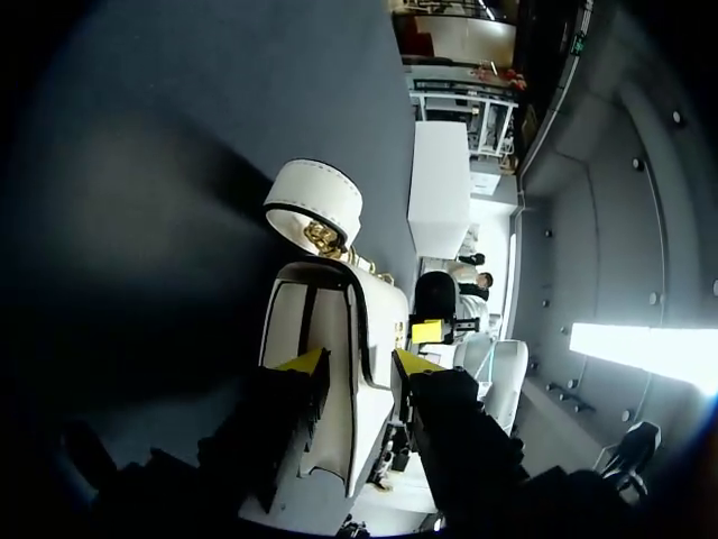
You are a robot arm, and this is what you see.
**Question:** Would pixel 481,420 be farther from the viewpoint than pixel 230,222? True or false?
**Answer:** false

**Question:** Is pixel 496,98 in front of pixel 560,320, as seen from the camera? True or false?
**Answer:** true

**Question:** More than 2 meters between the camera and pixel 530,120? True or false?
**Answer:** true

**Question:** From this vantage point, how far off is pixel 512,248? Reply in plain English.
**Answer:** Maybe 5.02 meters.

